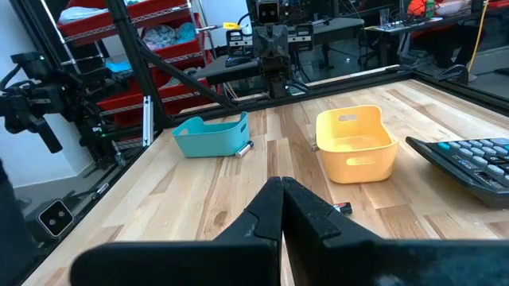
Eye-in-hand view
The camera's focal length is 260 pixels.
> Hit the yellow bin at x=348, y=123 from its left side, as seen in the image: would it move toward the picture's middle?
No
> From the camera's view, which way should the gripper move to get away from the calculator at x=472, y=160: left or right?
Left
